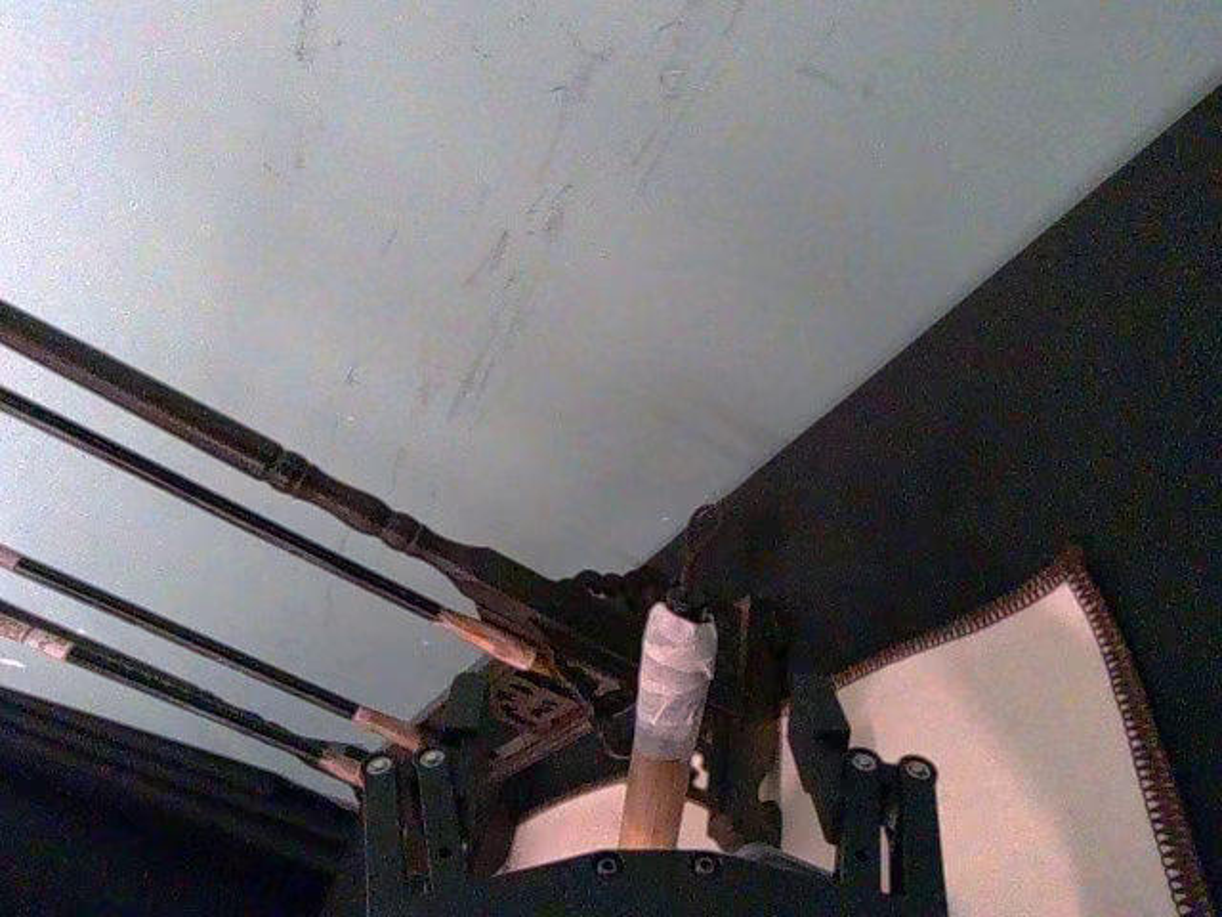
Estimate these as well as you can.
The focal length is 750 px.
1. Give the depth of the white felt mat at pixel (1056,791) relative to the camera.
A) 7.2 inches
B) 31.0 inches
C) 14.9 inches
A
